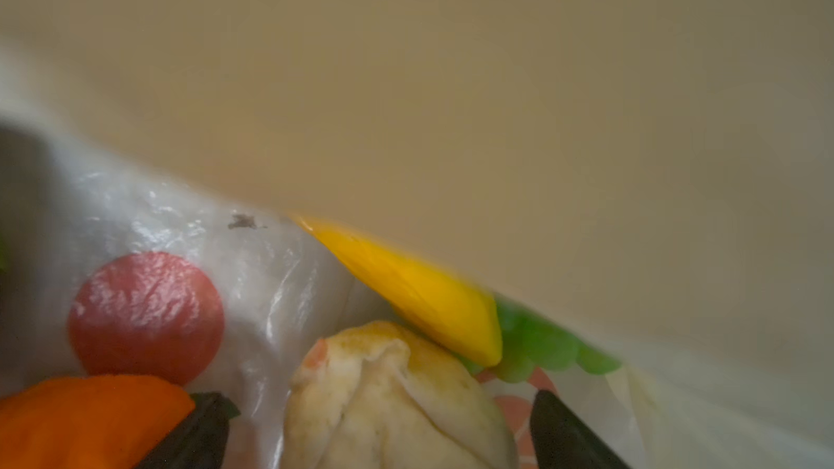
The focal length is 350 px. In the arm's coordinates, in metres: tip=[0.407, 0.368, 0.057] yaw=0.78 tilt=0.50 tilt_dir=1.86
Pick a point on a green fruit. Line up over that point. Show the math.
Green fruit: at (595, 361)
Going straight down, the gripper lands at: (383, 411)
Offset right in the picture: about 0.079 m
Offset up in the picture: about 0.002 m
Picture right, in the arm's axes = (cos(yaw), sin(yaw)) = (cos(0.78), sin(0.78)) = (0.711, 0.703)
Picture up, in the arm's axes = (-sin(yaw), cos(yaw)) = (-0.703, 0.711)
Move = offset right * picture right + offset up * picture up = 0.079 * (0.711, 0.703) + 0.002 * (-0.703, 0.711) = (0.055, 0.057) m
Target = tip + move = (0.407, 0.368) + (0.055, 0.057) = (0.462, 0.425) m
Distance to move = sqrt(0.055^2 + 0.057^2) = 0.079 m
Lined up already (within 0.02 m)? 0.079 >= 0.02, so no
